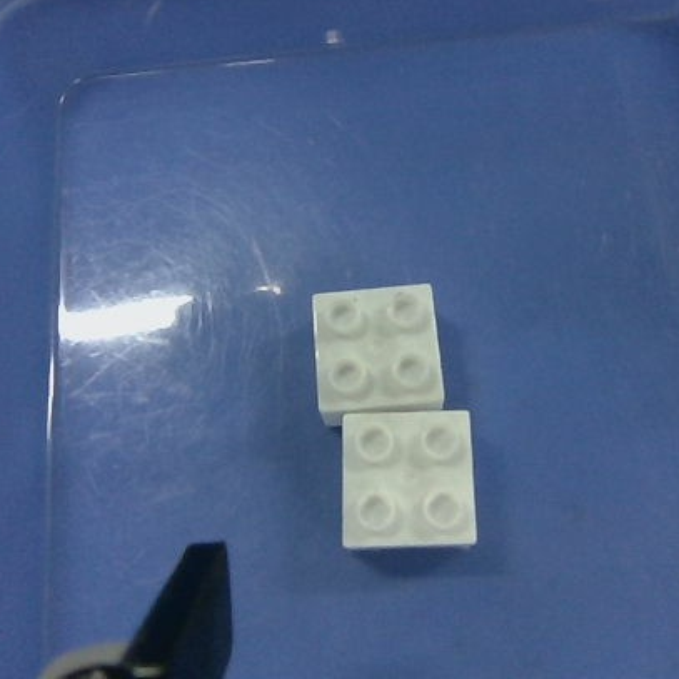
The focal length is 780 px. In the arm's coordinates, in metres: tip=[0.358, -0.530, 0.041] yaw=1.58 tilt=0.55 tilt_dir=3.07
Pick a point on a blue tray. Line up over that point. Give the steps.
Blue tray: at (606, 124)
Going straight down, the gripper lands at: (444, 574)
Gap right in the image ≈ 0.056 m
Gap up in the image ≈ 0.134 m
Image right, in the arm's axes = (cos(yaw), sin(yaw)) = (cos(1.58), sin(1.58)) = (-0.009, 1.000)
Image up, in the arm's axes = (-sin(yaw), cos(yaw)) = (-1.000, -0.009)
Move = gap right × image right + gap up × image up = 0.056 × (-0.009, 1.000) + 0.134 × (-1.000, -0.009) = (-0.135, 0.055) m
Target = tip + move = (0.358, -0.530) + (-0.135, 0.055) = (0.223, -0.475) m
Length of the move = √((-0.135)² + 0.055²) = 0.146 m
Lined up before moving (within 0.02 m)? 0.146 ≥ 0.02, so no
